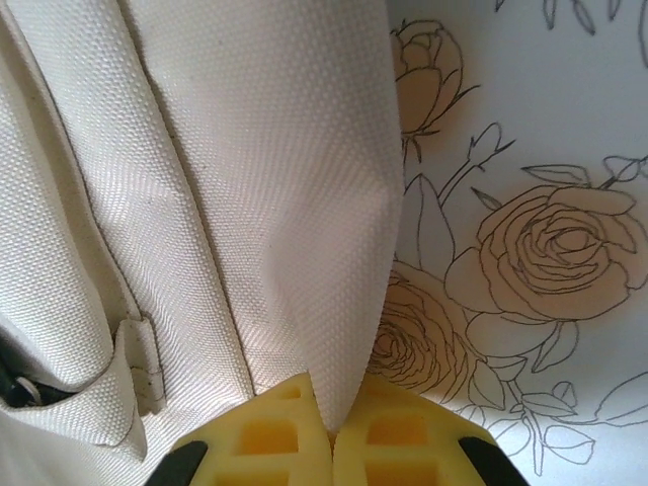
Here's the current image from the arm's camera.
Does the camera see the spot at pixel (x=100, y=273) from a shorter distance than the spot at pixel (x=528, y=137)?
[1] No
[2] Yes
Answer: [1]
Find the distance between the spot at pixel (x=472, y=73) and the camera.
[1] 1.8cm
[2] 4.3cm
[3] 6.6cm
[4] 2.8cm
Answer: [3]
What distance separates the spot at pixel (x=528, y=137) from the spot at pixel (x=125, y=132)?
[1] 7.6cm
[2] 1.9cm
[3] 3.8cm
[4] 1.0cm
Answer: [1]
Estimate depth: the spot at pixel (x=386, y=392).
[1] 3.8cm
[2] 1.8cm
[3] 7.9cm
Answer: [3]
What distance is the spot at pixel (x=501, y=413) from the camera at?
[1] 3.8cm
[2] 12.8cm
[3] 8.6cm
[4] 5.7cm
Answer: [3]
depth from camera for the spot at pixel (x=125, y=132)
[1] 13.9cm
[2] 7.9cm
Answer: [2]
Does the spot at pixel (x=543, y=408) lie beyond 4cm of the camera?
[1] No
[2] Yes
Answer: [2]
